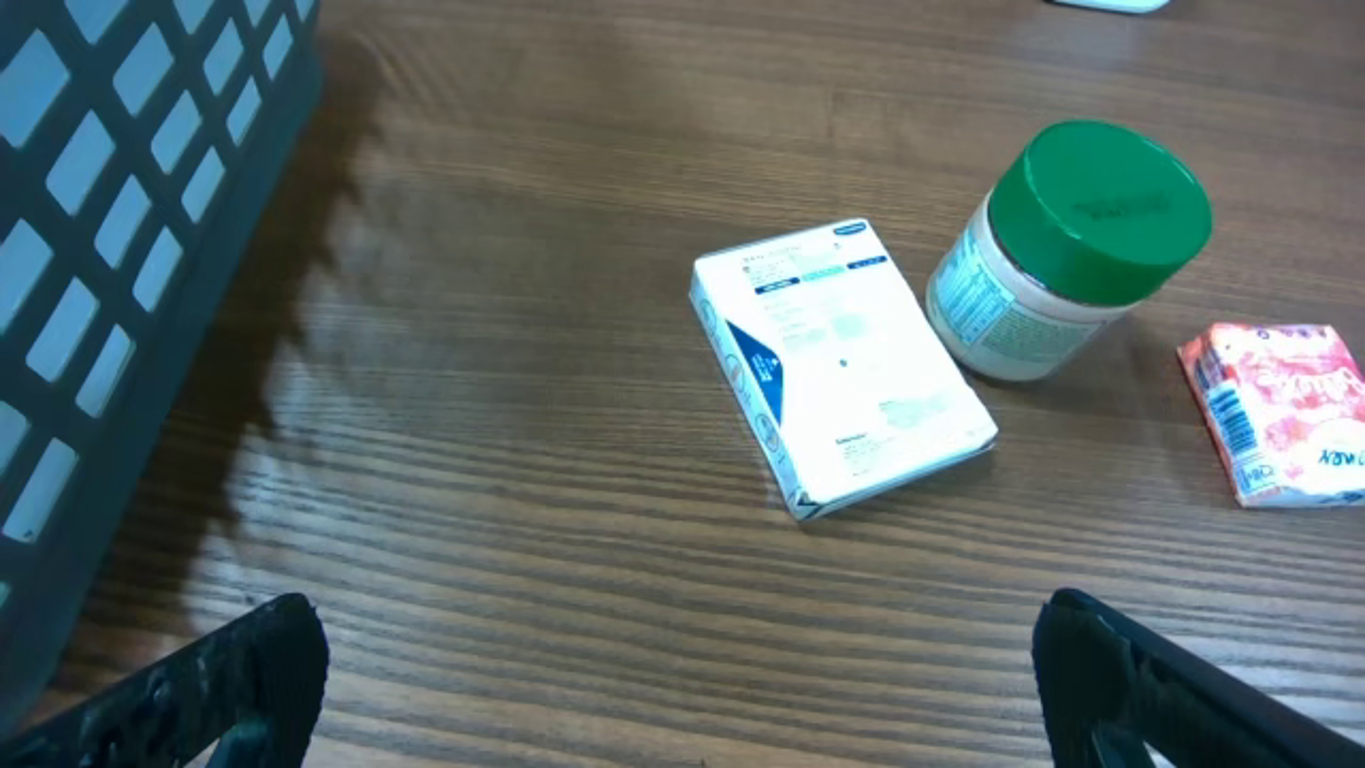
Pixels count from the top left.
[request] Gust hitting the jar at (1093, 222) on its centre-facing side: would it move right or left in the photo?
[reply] right
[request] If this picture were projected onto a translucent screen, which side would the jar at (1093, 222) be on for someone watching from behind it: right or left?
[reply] left
